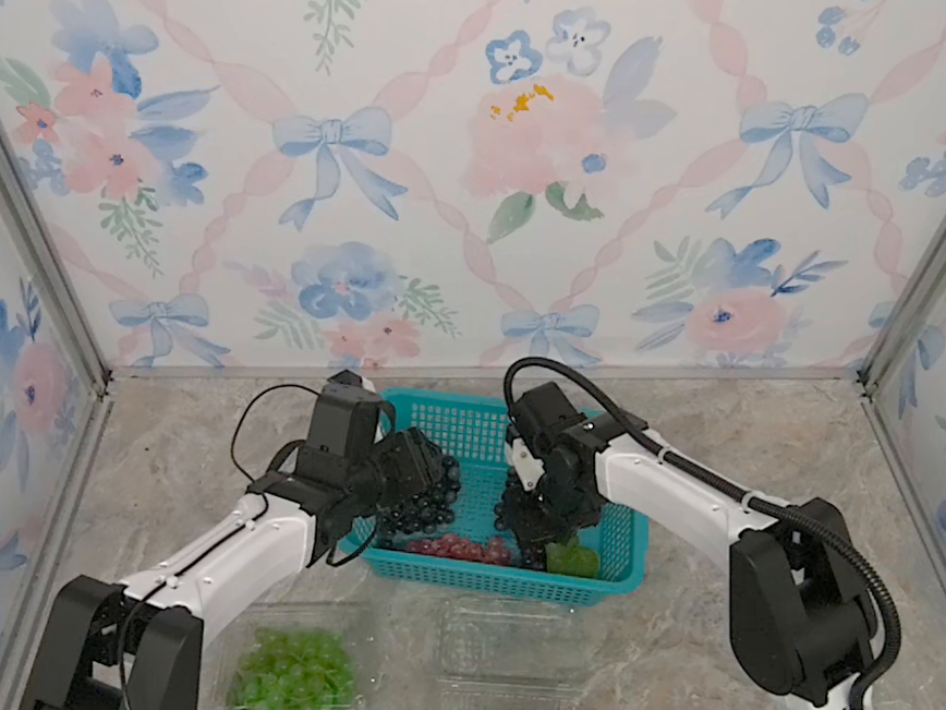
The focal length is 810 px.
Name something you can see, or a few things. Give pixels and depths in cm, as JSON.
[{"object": "clear plastic clamshell container", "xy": [283, 665], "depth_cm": 87.1}, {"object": "green grape bunch", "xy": [284, 674], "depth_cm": 86.2}]
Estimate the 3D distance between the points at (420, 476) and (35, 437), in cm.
59.6
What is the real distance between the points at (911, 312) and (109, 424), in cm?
115.6
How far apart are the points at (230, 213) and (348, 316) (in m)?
0.22
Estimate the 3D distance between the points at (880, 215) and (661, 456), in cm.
61.2
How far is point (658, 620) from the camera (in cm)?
97.9
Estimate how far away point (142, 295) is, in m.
1.16
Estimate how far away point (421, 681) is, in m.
0.93
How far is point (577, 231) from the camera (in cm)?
108.2
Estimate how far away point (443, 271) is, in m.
1.12
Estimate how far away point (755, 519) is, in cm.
61.9
